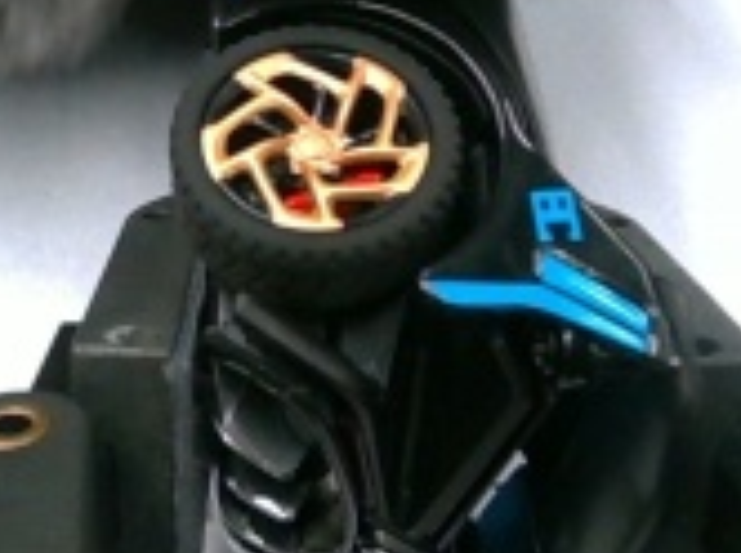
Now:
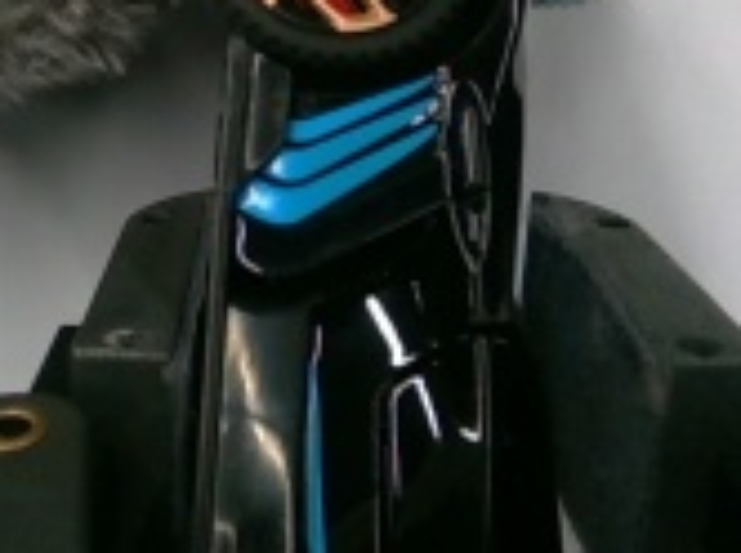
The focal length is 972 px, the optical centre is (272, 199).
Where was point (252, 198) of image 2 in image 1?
moved
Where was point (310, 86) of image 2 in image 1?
moved
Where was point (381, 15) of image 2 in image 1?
moved
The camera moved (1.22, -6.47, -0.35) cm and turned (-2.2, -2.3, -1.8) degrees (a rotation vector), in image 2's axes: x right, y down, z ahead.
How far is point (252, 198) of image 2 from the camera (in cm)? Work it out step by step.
In image 1: it moved, so can't triangulate
Depth ≈ 7.8 cm
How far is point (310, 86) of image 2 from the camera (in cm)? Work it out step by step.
In image 1: it moved, so can't triangulate
Depth ≈ 8.0 cm
